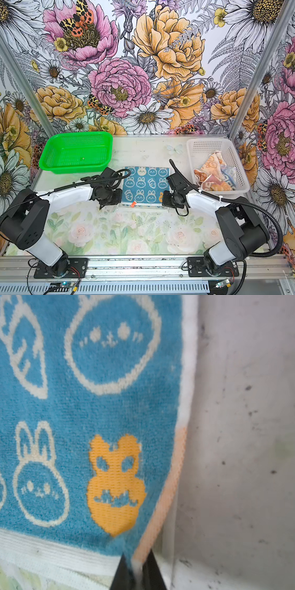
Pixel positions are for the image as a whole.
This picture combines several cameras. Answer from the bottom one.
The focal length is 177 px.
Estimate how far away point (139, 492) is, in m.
0.10
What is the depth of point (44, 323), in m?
0.10
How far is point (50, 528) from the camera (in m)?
0.13
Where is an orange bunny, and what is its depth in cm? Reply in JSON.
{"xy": [115, 486], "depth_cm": 10.1}
